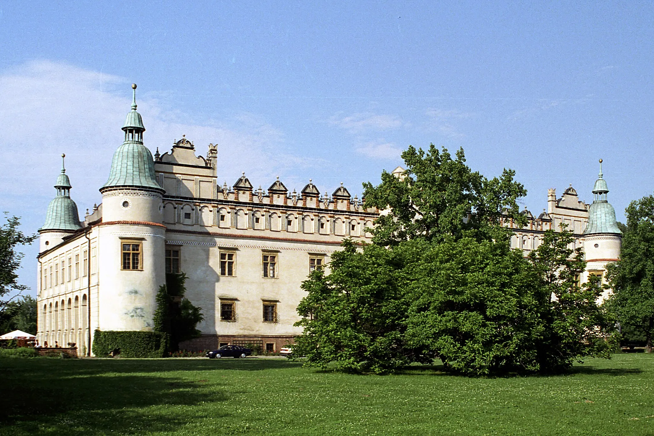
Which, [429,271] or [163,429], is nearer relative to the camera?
[163,429]

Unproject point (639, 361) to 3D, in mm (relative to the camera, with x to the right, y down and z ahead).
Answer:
(17410, 7981, 43312)

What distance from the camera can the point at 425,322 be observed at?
3212cm

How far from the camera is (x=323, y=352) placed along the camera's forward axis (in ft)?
108

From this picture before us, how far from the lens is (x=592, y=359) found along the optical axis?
48.4m

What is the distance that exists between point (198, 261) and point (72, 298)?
11.5 meters

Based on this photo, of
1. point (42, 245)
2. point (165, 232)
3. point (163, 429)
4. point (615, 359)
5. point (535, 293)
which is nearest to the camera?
point (163, 429)

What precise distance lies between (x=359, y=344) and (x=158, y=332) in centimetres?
2488

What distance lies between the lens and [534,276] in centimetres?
3294

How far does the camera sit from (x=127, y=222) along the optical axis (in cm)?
5416

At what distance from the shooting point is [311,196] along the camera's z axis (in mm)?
64688

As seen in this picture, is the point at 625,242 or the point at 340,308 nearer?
the point at 340,308

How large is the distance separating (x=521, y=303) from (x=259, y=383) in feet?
36.8

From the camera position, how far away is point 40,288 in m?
76.3

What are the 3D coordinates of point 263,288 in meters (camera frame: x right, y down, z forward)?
(-5.06, 5.57, 61.75)

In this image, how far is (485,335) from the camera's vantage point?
30.0 m

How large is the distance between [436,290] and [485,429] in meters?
14.9

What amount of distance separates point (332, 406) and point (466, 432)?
4.76 meters

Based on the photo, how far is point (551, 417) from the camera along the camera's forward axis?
62.4 feet

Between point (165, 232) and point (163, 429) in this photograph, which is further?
point (165, 232)

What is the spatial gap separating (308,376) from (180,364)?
470 inches

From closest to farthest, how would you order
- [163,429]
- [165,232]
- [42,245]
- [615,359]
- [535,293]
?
[163,429] < [535,293] < [615,359] < [165,232] < [42,245]

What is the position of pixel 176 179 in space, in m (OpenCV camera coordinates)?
(-11.48, -2.90, 59.47)
